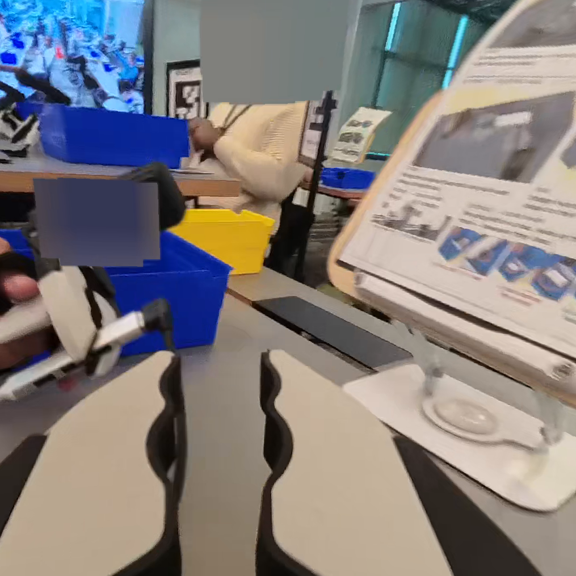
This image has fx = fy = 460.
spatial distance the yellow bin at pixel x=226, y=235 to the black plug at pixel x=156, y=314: 0.622 metres
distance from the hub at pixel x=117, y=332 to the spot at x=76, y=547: 0.191 metres
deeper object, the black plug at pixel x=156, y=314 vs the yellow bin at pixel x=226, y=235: the yellow bin
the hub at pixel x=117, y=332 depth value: 0.239 metres
